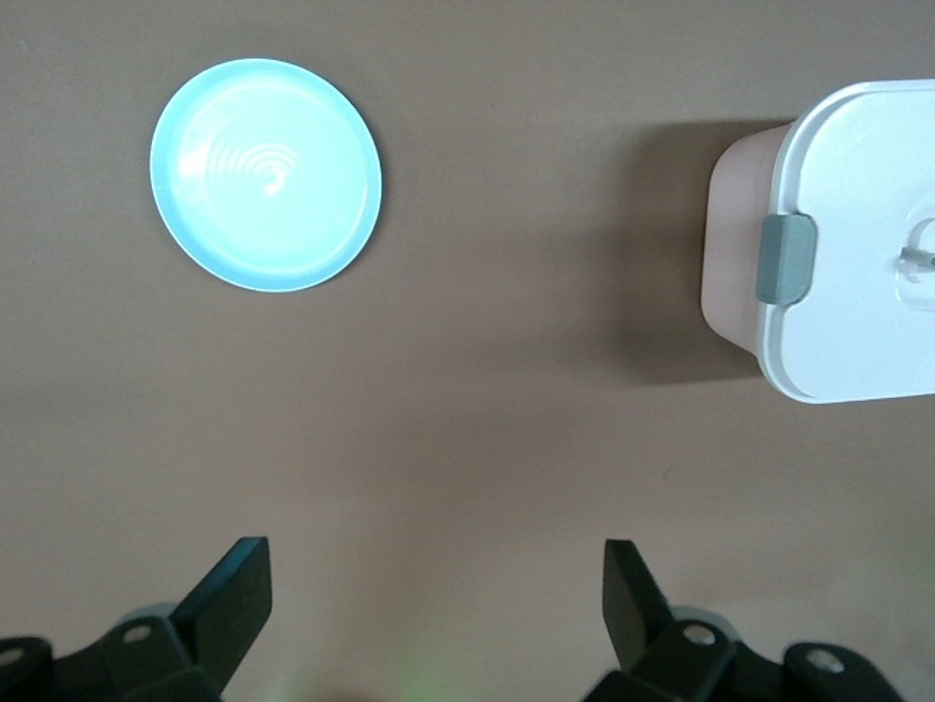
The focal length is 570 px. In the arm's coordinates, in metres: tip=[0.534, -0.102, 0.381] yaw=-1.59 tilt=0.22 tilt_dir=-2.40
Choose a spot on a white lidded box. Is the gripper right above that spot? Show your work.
White lidded box: at (855, 280)
Where the gripper would land: (397, 325)
Gap right in the image ≈ 0.338 m
Gap up in the image ≈ 0.049 m
Image right, in the arm's axes = (cos(yaw), sin(yaw)) = (cos(-1.59), sin(-1.59)) = (-0.019, -1.000)
Image up, in the arm's axes = (-sin(yaw), cos(yaw)) = (1.000, -0.019)
Move = gap right × image right + gap up × image up = 0.338 × (-0.019, -1.000) + 0.049 × (1.000, -0.019) = (0.043, -0.339) m
Goal = tip + move = (0.534, -0.102) + (0.043, -0.339) = (0.577, -0.441) m
Distance to move = √(0.043² + (-0.339)²) = 0.342 m
Lined up (within 0.02 m)? 0.342 ≥ 0.02, so no
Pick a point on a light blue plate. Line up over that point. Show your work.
Light blue plate: at (265, 176)
Where the gripper would land: (397, 325)
Gap right in the image ≈ -0.107 m
Gap up in the image ≈ 0.136 m
Image right, in the arm's axes = (cos(yaw), sin(yaw)) = (cos(-1.59), sin(-1.59)) = (-0.019, -1.000)
Image up, in the arm's axes = (-sin(yaw), cos(yaw)) = (1.000, -0.019)
Move = gap right × image right + gap up × image up = -0.107 × (-0.019, -1.000) + 0.136 × (1.000, -0.019) = (0.138, 0.104) m
Goal = tip + move = (0.534, -0.102) + (0.138, 0.104) = (0.672, 0.002) m
Distance to move = √(0.138² + 0.104²) = 0.173 m
Lined up before moving (within 0.02 m)? 0.173 ≥ 0.02, so no
